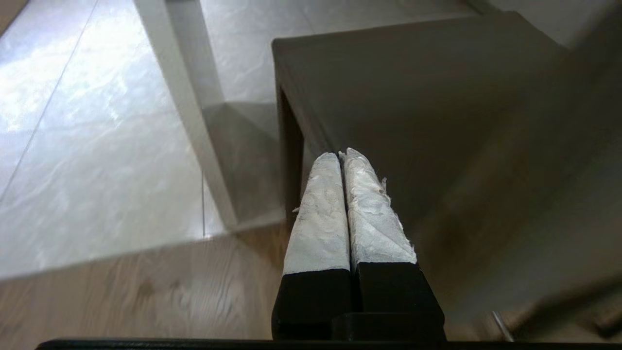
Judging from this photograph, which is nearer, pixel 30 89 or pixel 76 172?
pixel 76 172

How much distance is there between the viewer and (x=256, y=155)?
1139 millimetres

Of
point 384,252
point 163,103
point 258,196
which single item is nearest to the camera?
point 384,252

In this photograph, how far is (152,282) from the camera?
0.833m

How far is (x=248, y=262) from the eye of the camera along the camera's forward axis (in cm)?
87.6

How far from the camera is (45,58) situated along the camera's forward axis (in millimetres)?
1550

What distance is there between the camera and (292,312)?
0.070 m

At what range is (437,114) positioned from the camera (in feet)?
1.202

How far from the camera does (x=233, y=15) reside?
1884 mm

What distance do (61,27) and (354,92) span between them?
2151 mm

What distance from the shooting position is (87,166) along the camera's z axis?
3.565 feet

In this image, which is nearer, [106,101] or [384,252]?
[384,252]

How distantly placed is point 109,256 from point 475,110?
3.164ft

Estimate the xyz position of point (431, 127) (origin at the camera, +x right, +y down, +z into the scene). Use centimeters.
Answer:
(13.3, -5.9, 35.3)

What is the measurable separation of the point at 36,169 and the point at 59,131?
0.653 feet

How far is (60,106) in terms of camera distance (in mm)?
1303

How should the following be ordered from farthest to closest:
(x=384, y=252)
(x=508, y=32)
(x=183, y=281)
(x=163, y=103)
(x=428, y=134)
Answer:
(x=163, y=103) > (x=183, y=281) > (x=508, y=32) > (x=428, y=134) > (x=384, y=252)

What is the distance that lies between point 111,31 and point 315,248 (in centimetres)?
219.0

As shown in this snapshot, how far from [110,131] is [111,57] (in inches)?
24.06

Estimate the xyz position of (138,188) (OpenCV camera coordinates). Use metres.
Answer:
(-0.577, 0.028, 1.033)

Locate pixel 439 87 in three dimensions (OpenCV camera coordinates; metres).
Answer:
(0.160, -0.118, 0.399)

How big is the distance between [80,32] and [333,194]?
224.4 cm

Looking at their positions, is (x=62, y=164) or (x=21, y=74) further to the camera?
(x=21, y=74)
